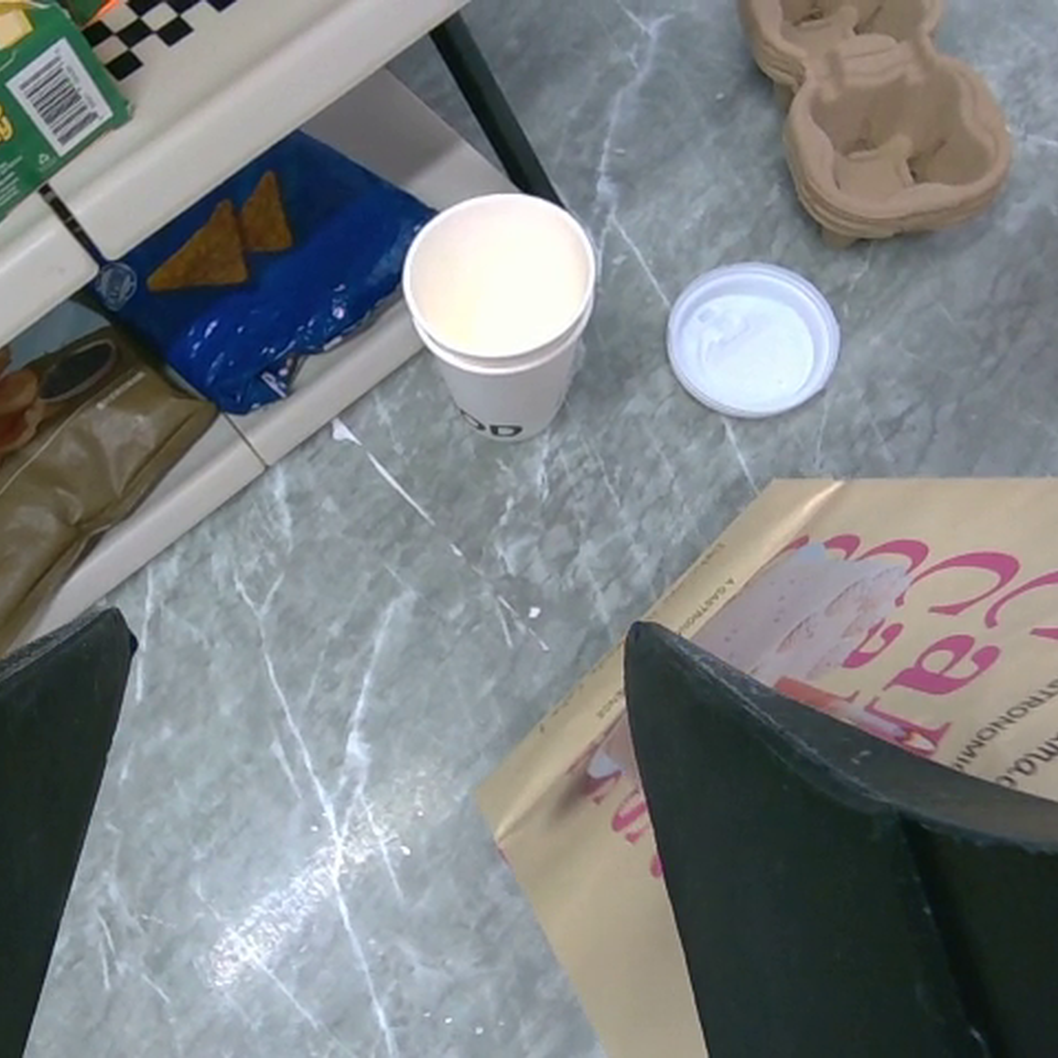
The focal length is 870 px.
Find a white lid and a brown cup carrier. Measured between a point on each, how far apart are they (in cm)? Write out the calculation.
White lid: at (754, 336), depth ≈ 49.3 cm
Brown cup carrier: at (898, 137), depth ≈ 50.4 cm
Difference in the image plane ≈ 15.0 cm
Depth difference = 50.4 - 49.3 = 1.1 cm
Total distance = √(difference in the image plane² + depth difference²) = √(15.0² + 1.1²) = 15.0 cm
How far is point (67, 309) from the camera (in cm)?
51.8
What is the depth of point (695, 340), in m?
0.500
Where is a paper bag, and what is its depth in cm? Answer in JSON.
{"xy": [931, 611], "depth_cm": 23.9}
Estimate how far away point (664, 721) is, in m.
0.126
